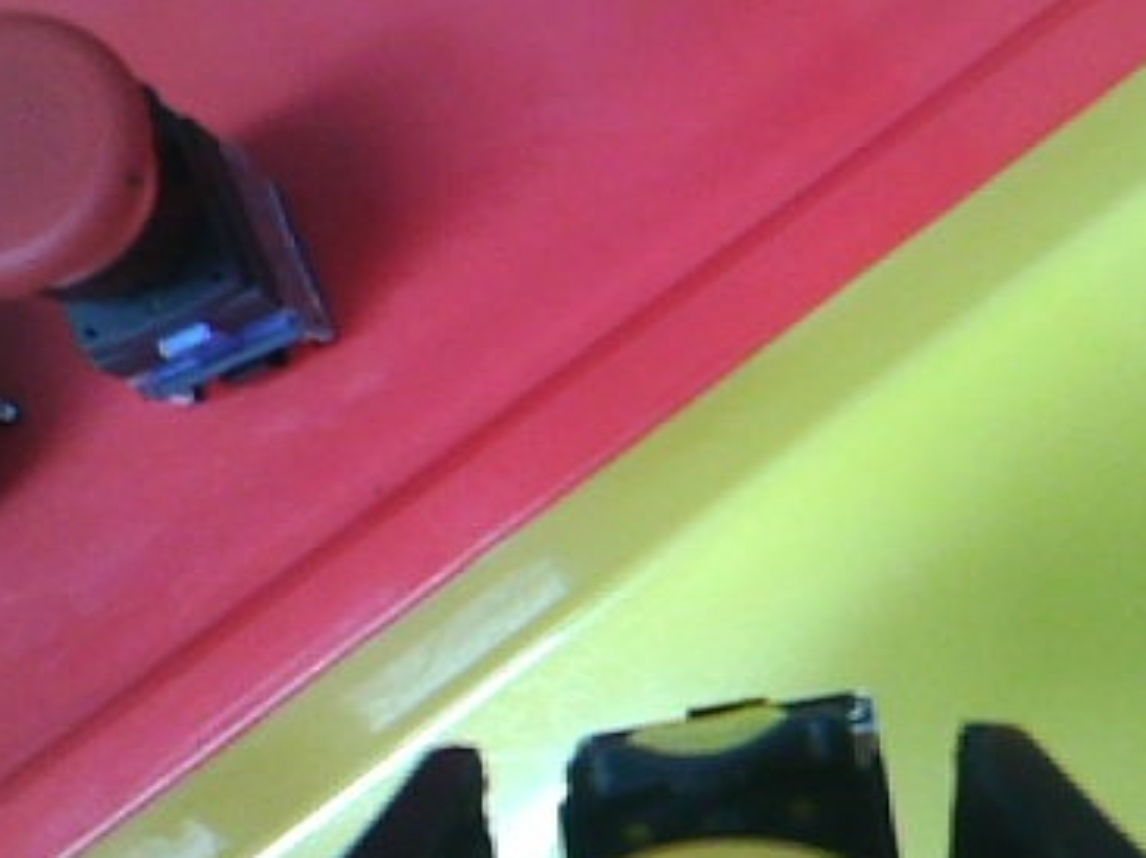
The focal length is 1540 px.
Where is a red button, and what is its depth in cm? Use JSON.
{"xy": [7, 158], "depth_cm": 20.1}
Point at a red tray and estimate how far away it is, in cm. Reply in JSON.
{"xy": [605, 32], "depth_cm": 27.9}
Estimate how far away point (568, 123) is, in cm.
27.7
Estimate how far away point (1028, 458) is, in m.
0.260
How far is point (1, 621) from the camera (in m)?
0.270
